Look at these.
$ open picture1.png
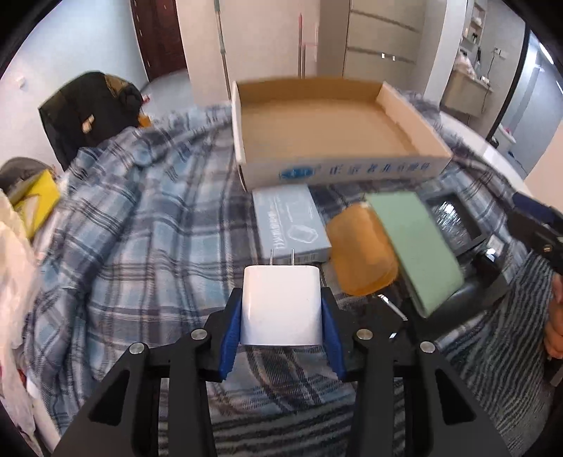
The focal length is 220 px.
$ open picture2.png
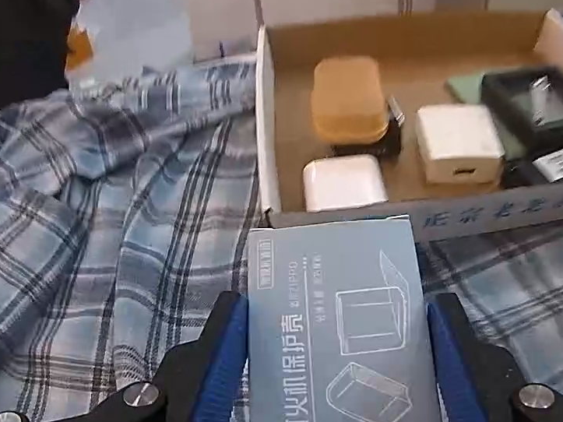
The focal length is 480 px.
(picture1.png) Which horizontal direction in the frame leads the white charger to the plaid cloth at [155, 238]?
left
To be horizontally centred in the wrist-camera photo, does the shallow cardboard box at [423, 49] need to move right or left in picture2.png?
left
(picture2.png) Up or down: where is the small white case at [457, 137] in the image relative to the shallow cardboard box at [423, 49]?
down
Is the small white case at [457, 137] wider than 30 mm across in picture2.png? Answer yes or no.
yes
